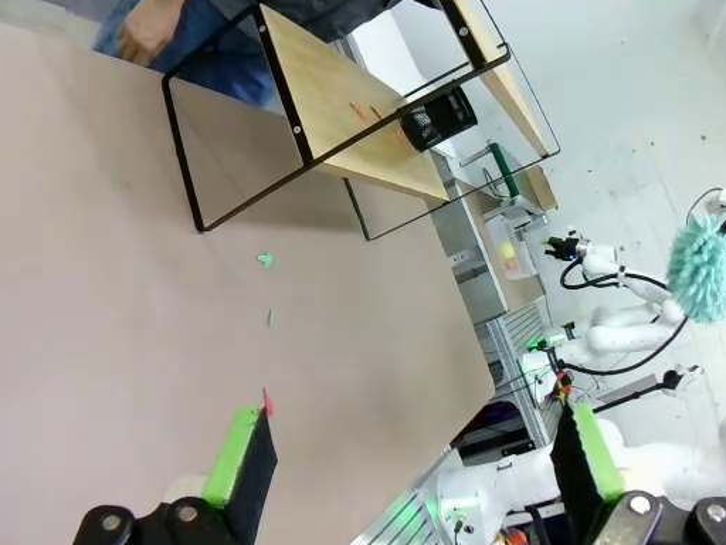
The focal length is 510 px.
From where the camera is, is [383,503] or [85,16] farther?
[85,16]

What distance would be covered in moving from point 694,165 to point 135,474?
365.1 centimetres

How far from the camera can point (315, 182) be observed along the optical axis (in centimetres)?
80.6

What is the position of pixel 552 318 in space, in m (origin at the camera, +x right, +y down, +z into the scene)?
(1.290, 0.317, 3.340)

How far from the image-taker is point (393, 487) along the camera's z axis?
65.7 centimetres

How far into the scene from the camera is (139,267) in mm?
447

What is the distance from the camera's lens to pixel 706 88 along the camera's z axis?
2831 mm

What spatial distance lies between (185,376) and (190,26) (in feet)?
1.82

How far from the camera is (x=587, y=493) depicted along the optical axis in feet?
0.33

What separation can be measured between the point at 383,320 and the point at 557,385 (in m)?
1.63

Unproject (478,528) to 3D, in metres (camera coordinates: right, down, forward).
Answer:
(0.237, 0.536, 0.966)

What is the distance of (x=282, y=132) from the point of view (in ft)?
2.54

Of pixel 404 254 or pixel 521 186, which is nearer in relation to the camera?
pixel 404 254

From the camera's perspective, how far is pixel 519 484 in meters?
0.95

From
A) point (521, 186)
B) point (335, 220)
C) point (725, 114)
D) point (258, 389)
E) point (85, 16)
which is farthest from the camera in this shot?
point (725, 114)

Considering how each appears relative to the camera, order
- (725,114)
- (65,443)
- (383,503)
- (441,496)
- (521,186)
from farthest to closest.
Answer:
(725,114)
(521,186)
(441,496)
(383,503)
(65,443)

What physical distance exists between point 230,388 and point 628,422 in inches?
139.66

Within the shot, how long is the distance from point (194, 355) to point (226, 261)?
0.420ft

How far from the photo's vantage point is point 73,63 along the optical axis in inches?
17.46

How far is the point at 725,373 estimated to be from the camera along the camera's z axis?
9.384 feet

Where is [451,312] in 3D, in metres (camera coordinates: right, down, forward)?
(0.192, 0.088, 1.105)

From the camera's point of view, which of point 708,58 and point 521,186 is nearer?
point 521,186

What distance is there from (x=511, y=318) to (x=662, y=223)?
5.569 ft
